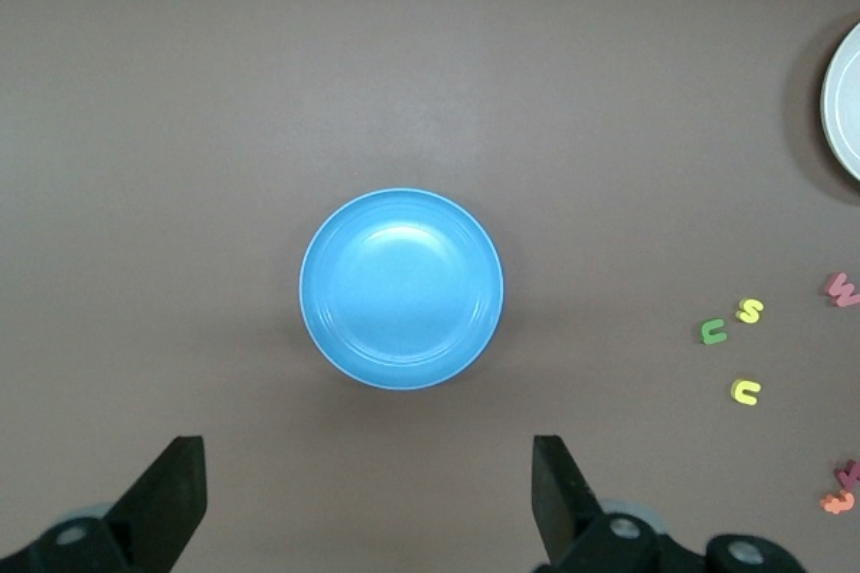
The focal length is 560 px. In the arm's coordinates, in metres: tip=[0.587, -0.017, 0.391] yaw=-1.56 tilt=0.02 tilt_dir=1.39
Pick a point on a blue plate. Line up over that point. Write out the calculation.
Blue plate: at (403, 274)
Spot straight below the gripper: (402, 267)
Error right in the image ≈ 0.001 m
Error up in the image ≈ -0.007 m
Image right, in the arm's axes = (cos(yaw), sin(yaw)) = (cos(-1.56), sin(-1.56)) = (0.011, -1.000)
Image up, in the arm's axes = (-sin(yaw), cos(yaw)) = (1.000, 0.011)
Move = error right · image right + error up · image up = 0.001 · (0.011, -1.000) + (-0.007) · (1.000, 0.011) = (-0.007, -0.001) m
Goal = tip + move = (0.587, -0.017) + (-0.007, -0.001) = (0.580, -0.018) m
Length of the move = √((-0.007)² + (-0.001)²) = 0.007 m
Already lined up (within 0.02 m)? 0.007 < 0.02, so yes
